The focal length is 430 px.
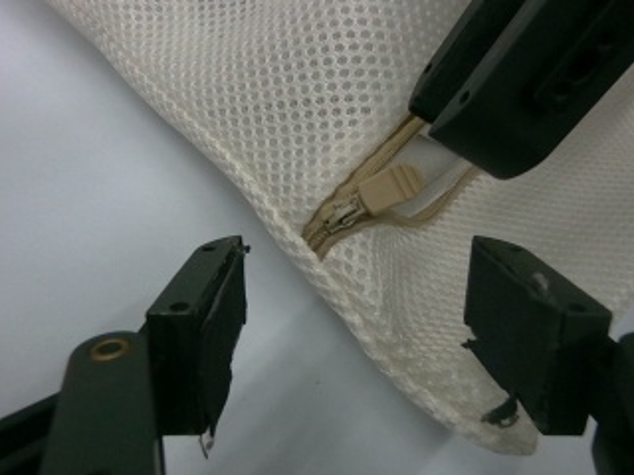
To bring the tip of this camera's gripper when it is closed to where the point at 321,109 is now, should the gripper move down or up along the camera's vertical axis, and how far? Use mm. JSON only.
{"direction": "up", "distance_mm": 47}

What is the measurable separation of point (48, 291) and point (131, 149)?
6.5 centimetres

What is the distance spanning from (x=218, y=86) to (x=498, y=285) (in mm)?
108

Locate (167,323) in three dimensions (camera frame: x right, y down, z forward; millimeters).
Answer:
(-22, 13, 65)

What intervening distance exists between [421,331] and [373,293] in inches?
0.66

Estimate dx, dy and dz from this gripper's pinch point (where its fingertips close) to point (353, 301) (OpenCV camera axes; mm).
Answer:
(-1, 10, 7)

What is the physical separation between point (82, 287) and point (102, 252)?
1.4cm

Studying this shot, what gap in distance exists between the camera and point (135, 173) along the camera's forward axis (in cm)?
16.2

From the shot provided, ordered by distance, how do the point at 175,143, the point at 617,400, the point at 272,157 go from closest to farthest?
the point at 617,400, the point at 272,157, the point at 175,143

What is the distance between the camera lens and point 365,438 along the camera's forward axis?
0.378 feet

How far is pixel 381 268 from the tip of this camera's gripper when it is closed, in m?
0.017

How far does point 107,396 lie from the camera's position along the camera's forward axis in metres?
0.054

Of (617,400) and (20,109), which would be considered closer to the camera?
(617,400)

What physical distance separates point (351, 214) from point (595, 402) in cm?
7.5

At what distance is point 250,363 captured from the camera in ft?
0.408

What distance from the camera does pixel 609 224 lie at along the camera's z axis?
16.3 centimetres

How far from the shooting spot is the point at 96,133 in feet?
0.561

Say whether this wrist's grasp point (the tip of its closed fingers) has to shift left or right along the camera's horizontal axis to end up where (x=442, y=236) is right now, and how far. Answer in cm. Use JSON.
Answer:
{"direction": "right", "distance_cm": 3.4}

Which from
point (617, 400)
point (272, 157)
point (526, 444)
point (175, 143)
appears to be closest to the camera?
point (617, 400)

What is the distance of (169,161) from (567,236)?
155mm

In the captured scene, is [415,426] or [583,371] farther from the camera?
[415,426]

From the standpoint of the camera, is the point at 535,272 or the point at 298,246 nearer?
the point at 535,272

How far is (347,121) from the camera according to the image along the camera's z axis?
13.0 centimetres

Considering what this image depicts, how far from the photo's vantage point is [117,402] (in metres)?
0.053

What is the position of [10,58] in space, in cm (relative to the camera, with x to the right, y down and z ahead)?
(-13.7, -8.0, 19.2)

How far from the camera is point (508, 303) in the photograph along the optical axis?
0.080m

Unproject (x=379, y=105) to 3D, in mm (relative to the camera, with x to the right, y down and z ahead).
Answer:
(19, -40, 130)
